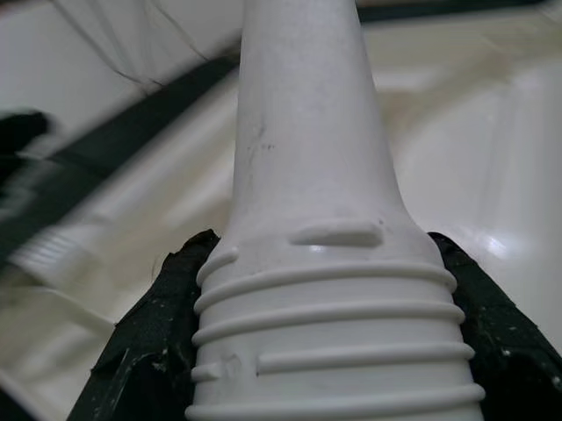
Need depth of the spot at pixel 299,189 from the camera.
Its depth is about 6.4 cm.

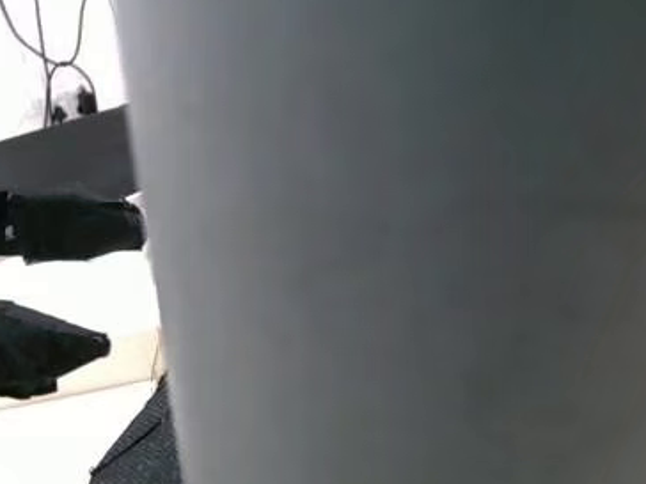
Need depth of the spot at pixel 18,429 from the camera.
Its depth is about 35.3 cm.

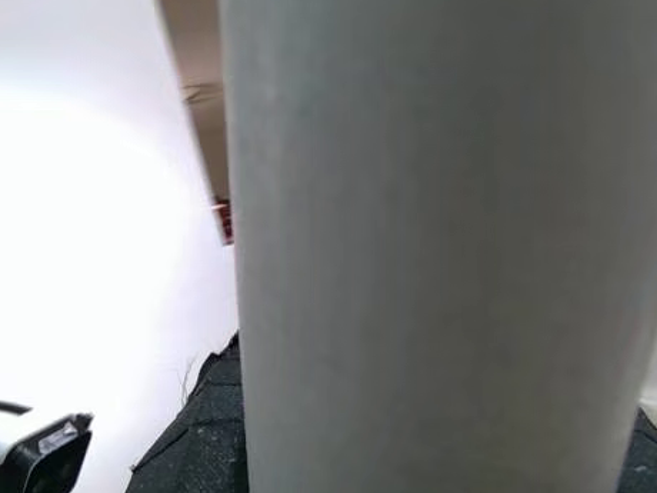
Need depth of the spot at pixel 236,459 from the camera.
Its depth is about 6.2 cm.

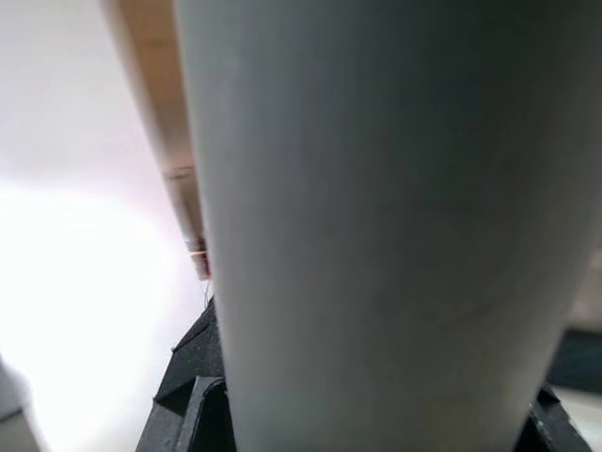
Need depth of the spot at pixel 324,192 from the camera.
Its depth is about 4.4 cm.

